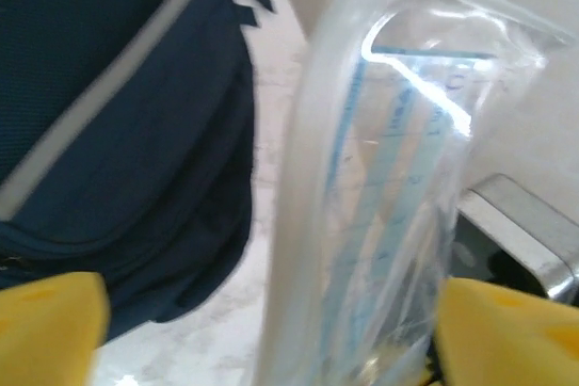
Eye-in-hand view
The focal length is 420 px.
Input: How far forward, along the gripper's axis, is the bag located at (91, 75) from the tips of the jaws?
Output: 0.140 m
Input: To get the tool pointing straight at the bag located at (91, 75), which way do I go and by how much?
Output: left 0.094 m, then up 0.011 m
